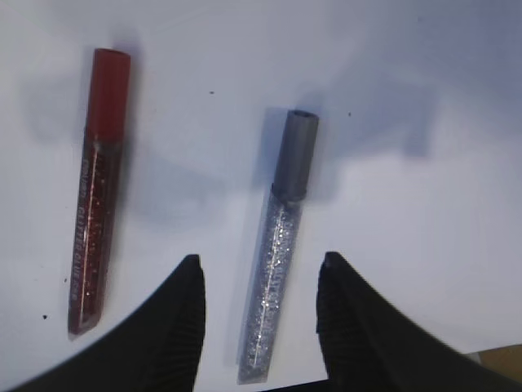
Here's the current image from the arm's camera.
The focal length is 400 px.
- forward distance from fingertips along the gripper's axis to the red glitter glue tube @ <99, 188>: 5 centimeters
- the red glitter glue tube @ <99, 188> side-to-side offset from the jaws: left 6 centimeters
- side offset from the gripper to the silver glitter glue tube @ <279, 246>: right 1 centimeter
